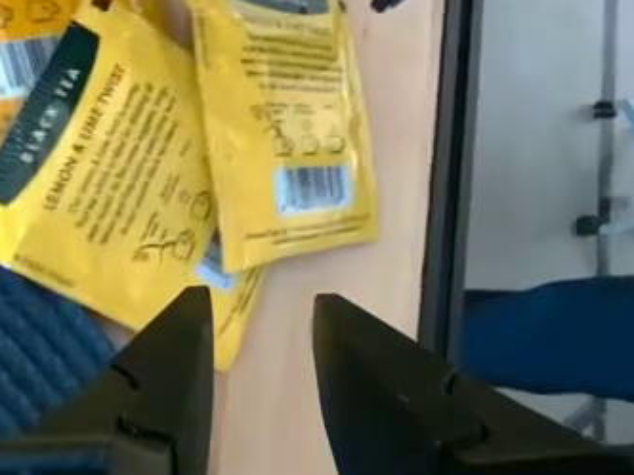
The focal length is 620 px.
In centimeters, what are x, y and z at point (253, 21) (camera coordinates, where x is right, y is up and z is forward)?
(-1.6, 5.4, 15.3)

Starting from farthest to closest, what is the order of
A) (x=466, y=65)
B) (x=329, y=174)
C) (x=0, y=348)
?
(x=466, y=65) → (x=329, y=174) → (x=0, y=348)

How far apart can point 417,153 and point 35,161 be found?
0.13 meters

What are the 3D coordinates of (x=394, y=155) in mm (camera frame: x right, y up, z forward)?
(24, 26, 202)

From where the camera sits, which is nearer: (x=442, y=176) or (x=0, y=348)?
(x=0, y=348)

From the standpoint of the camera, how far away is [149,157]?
137 mm

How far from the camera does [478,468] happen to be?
2.30 inches

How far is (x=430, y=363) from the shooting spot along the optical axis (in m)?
0.08

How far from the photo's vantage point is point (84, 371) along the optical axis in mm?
131

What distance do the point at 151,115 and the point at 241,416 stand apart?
0.262 ft

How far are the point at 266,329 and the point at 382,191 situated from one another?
0.06 m

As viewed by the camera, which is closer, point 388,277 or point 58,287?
point 58,287

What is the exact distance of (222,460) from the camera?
15.6 centimetres

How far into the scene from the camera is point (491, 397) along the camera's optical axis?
7.3 centimetres

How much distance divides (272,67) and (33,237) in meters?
0.07

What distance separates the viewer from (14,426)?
0.399 feet

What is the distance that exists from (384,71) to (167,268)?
102 millimetres

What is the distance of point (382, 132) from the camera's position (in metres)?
0.20

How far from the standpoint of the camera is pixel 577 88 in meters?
1.89

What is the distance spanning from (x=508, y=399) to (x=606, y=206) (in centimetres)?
203.6

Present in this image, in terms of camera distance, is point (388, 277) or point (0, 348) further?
point (388, 277)

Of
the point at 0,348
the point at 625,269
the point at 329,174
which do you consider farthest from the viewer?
the point at 625,269

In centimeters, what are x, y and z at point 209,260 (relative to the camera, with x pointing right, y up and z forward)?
(-2.6, -0.6, 14.8)
